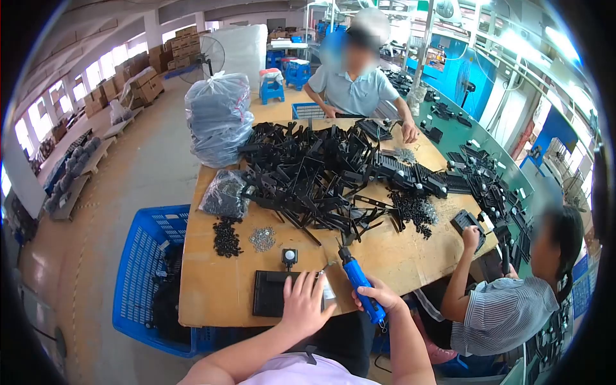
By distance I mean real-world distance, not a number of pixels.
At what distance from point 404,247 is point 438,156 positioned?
65.6cm

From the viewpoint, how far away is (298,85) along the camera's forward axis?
3240mm

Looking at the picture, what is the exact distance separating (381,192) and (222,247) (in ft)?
1.943

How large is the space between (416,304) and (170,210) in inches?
46.20

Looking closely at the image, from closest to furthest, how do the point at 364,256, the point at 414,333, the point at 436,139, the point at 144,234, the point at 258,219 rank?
the point at 414,333 < the point at 364,256 < the point at 258,219 < the point at 144,234 < the point at 436,139

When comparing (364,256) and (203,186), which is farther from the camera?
(203,186)

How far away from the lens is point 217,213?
604mm

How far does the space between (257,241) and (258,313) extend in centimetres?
22.2

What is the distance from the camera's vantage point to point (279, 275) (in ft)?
1.532

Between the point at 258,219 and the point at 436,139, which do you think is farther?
the point at 436,139

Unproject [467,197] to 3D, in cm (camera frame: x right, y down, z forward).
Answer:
(78.5, 0.9, 73.1)

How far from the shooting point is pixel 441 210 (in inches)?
26.50

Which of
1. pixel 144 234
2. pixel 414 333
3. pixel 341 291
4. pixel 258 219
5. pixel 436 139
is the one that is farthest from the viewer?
pixel 436 139

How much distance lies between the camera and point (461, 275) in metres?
0.418

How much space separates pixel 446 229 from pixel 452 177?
1.058 ft

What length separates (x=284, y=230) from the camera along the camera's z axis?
0.605 meters

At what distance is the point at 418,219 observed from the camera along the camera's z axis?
0.644 meters

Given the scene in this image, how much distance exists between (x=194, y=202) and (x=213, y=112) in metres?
0.326

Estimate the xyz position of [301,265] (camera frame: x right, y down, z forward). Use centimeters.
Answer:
(-1.3, 19.2, 52.8)

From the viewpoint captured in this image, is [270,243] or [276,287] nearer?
[276,287]

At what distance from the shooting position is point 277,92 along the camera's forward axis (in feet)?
9.318

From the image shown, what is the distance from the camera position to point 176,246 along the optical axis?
900mm

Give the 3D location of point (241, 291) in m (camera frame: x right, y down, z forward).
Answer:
(-0.175, 0.255, 0.467)
